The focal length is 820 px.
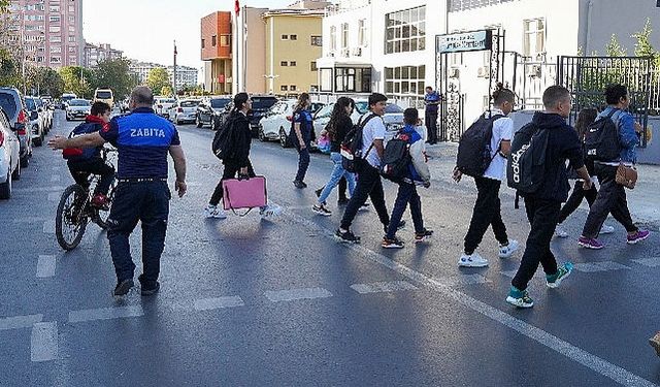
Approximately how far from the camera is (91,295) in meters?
7.07

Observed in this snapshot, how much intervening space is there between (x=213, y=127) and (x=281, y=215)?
88.6 feet

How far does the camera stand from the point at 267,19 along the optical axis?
239 ft

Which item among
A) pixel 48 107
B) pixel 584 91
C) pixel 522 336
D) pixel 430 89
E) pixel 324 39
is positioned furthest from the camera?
pixel 324 39

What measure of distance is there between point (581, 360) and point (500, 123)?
309cm

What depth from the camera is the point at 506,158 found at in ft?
25.1

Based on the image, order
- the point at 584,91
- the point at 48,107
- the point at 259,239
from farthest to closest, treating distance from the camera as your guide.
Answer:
the point at 48,107 > the point at 584,91 > the point at 259,239

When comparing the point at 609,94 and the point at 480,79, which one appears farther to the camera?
the point at 480,79

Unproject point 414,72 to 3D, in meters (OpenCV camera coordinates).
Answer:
(3.98, -5.72, 38.69)

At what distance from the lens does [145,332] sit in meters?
6.02

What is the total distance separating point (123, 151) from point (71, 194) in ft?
8.20

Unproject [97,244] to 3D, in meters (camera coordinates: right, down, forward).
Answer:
(-2.66, 0.58, 9.34)

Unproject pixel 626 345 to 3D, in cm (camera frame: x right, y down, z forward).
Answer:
(209, 107, 574)

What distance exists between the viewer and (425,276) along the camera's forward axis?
785 cm

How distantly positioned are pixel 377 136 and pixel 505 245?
1853 millimetres

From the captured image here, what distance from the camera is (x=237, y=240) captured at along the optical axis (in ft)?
31.6

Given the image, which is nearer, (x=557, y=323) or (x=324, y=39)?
(x=557, y=323)

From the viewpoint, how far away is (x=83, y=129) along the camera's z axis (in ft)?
30.7

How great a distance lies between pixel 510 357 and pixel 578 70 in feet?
49.6

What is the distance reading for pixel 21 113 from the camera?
19.7m

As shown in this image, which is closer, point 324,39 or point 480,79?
point 480,79

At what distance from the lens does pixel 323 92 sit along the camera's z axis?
45.9 meters

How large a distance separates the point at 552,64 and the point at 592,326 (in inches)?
725
